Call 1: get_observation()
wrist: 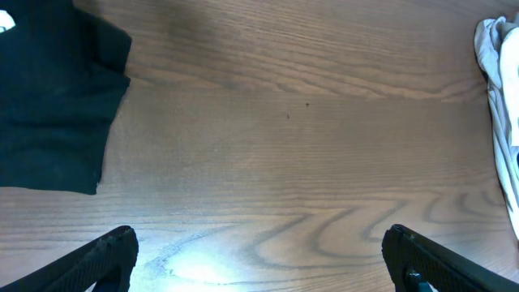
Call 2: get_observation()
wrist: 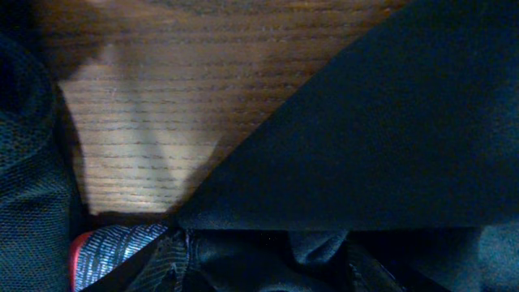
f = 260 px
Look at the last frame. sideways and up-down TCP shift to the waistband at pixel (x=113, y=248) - 2.0 in left; 0.0 in down.
